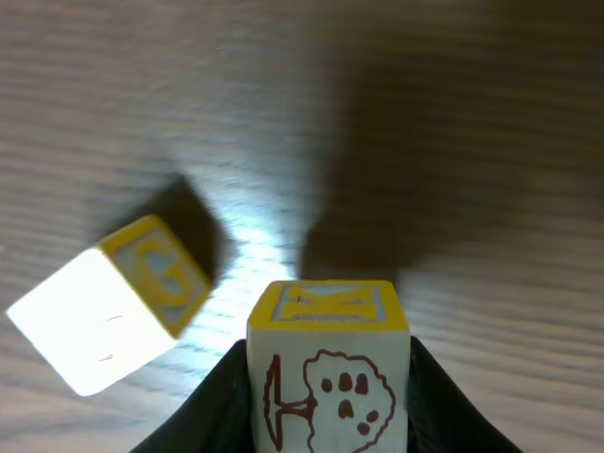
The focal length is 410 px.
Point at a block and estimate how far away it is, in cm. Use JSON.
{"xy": [329, 339], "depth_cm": 7.5}
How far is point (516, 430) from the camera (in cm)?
12.8
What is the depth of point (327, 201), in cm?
11.3
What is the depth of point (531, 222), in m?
0.110
